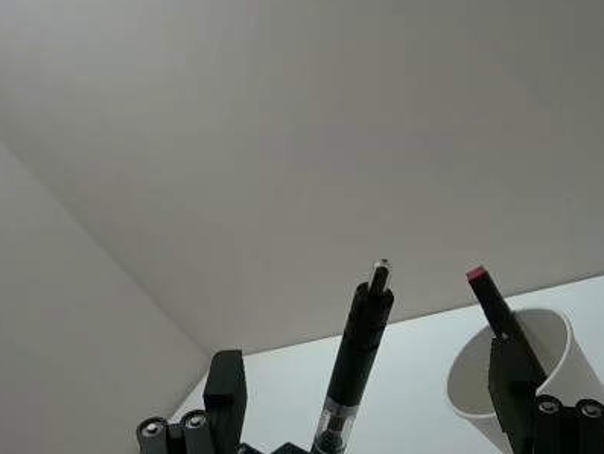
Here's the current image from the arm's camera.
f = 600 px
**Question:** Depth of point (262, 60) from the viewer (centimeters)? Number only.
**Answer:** 64.8

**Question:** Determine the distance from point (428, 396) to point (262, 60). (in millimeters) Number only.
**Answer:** 415

